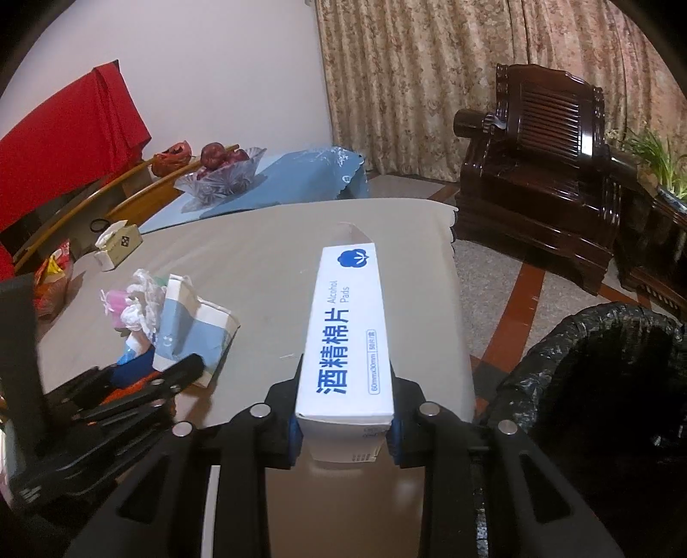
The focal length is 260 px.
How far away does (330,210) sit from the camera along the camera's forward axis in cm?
41.2

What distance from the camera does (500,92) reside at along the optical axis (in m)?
1.004

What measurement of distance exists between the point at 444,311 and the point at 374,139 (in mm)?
2240

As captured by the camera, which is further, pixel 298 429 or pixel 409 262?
pixel 409 262

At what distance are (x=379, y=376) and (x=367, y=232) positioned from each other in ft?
0.907

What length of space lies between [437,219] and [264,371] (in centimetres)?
30.7

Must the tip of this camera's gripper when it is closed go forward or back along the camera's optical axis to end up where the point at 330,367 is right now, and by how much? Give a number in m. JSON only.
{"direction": "back", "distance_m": 0.039}

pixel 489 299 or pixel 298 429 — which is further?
pixel 489 299

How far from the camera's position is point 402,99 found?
1.629 m

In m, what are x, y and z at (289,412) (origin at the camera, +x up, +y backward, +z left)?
(-0.040, -0.081, 0.018)

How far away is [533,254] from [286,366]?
128.9 cm

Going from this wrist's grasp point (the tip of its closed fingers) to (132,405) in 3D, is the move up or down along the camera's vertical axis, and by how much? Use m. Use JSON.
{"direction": "down", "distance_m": 0.025}

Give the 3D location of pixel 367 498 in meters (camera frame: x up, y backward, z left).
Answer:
(-0.118, -0.118, -0.014)

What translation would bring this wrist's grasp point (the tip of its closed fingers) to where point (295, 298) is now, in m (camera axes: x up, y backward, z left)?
(0.031, -0.134, 0.049)

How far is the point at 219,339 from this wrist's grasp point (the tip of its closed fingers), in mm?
114

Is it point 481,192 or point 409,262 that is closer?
point 409,262

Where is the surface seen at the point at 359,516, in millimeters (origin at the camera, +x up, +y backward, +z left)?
(-127, -110, -9)

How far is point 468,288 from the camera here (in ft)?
3.087

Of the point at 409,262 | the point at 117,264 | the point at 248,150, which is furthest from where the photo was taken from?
the point at 248,150

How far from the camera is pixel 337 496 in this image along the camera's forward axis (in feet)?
0.397

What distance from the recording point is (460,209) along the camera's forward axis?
1109 millimetres

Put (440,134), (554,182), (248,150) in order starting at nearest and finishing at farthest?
(248,150) → (554,182) → (440,134)

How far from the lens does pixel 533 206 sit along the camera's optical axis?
837 millimetres

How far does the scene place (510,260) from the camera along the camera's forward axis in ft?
3.361

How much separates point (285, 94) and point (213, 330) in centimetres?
227.7

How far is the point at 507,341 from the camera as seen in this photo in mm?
727

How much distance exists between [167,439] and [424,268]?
0.262 m
